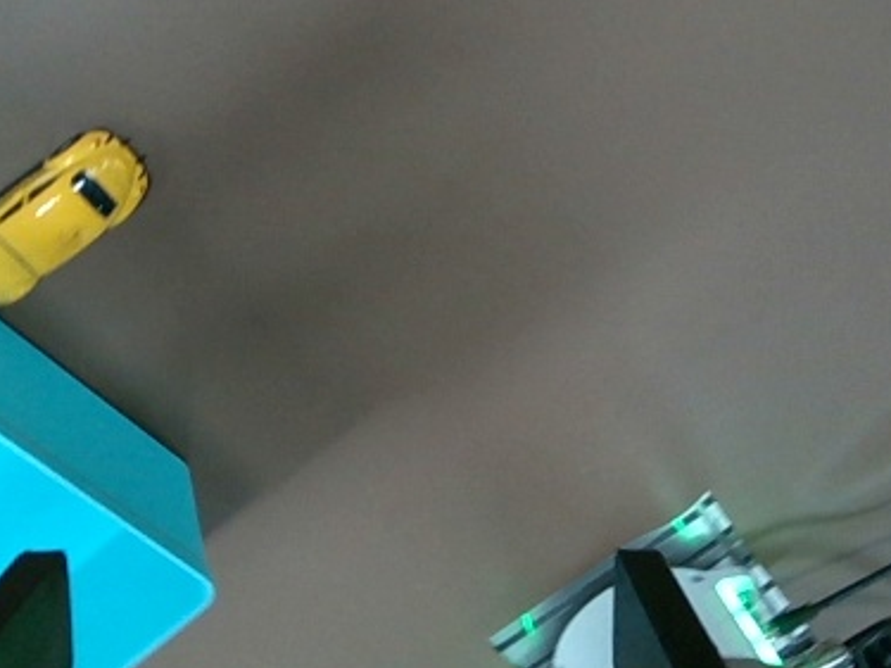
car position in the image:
x=43, y=217
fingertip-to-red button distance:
No red button in this image.
